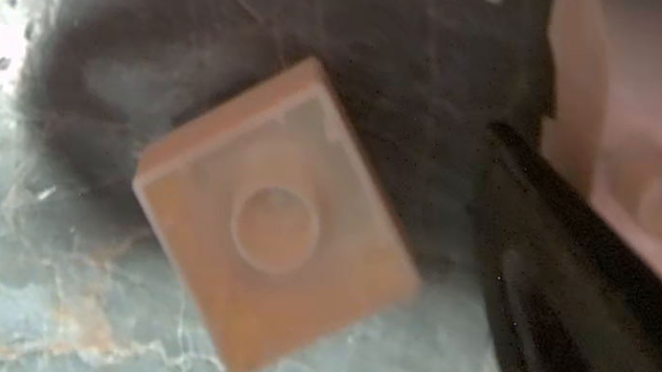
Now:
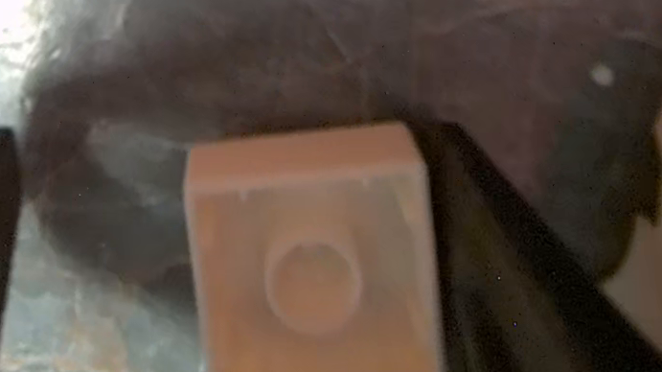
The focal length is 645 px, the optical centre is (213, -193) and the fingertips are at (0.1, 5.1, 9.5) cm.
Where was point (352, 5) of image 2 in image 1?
out of view
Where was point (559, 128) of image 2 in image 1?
[461, 50]
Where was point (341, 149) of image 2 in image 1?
[263, 100]
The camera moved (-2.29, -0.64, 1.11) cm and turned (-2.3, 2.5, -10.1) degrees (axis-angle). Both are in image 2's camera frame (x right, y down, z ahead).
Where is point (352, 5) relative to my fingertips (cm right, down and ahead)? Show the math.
Same point in image 1: out of view, so can't triangulate
Depth ≈ 9.7 cm
Right of the camera ≈ 2.1 cm
Down from the camera ≈ 2.8 cm
Offset = (right, down, depth) - fingertips = (2.1, 2.8, 9.7) - (0.1, 5.1, 9.5) = (2.0, -2.3, 0.2) cm
Between the fingers? no
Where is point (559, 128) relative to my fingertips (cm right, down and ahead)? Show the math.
Same point in image 1: (461, 50)
Lens distortion: small
Corrected for the turn = (461, 50) rotated by (2.3, -2.5, 10.1) degrees = (383, 54)
Disparity in x = 383 - 559 = -176 px
Pixels from centre = 383 - 213 = 170 px
Depth = (focal length × move right - pixels from centre × move ahead) / disparity = (645 × (-2.29) - 170 × 1.11) / (-176) = (-1477.05 - 188.7) / (-176) = -1665.75 / (-176) = 9.5 cm
Right of the camera ≈ 5.1 cm
Down from the camera ≈ 4.4 cm
Offset = (right, down, depth) - fingertips = (5.1, 4.4, 9.5) - (0.1, 5.1, 9.5) = (5.0, -0.7, 0.0) cm
Between the fingers? no
